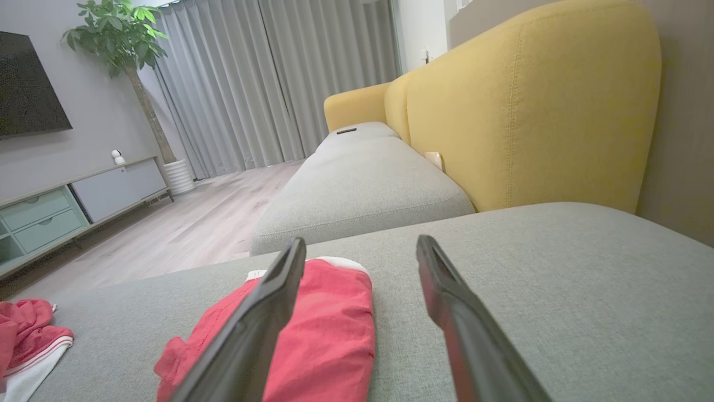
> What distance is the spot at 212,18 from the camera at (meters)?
Around 3.19 m.
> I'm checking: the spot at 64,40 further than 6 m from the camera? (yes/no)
no
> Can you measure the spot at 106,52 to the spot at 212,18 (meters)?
1.25 m
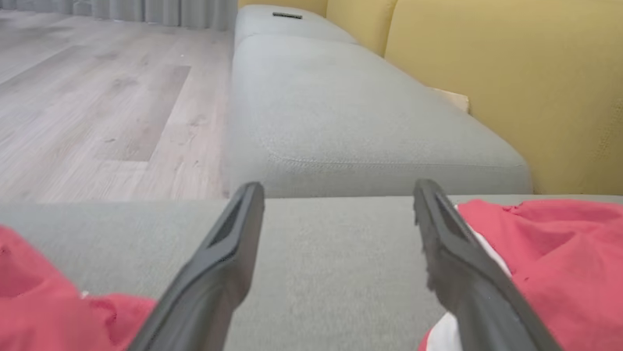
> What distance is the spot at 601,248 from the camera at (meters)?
Around 0.26 m.
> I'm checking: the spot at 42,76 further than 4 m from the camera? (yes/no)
no
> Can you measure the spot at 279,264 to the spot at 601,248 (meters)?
0.25 m
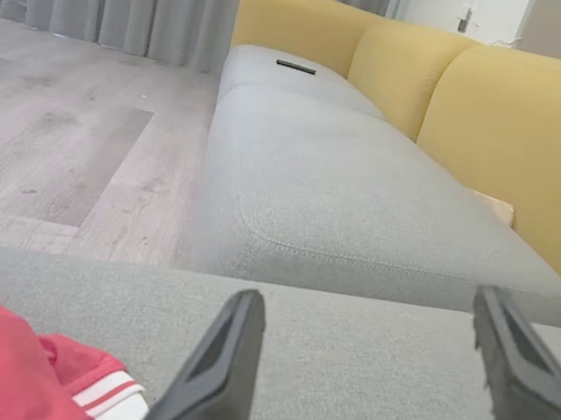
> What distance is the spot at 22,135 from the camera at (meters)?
Around 1.78 m.
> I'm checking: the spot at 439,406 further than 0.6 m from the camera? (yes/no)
no
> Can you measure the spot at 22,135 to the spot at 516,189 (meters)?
1.47 m
